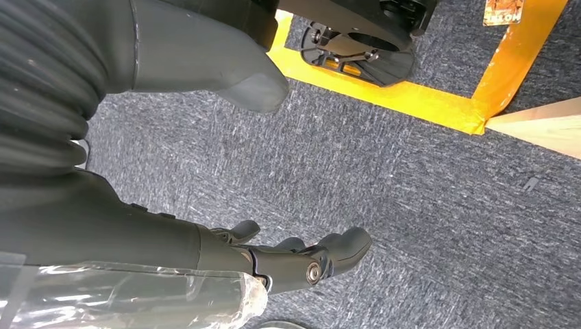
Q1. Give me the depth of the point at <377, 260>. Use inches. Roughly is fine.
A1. 27 in, roughly.

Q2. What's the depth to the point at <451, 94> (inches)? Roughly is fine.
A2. Somewhere near 23 in.

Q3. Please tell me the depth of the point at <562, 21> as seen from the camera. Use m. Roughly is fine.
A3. 0.51 m from the camera.

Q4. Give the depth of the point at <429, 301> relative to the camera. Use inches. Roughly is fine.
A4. The depth is 26 in.

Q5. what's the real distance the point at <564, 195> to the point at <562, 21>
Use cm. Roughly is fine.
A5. Somewhere around 30 cm.

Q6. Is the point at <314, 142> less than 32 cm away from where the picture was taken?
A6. no

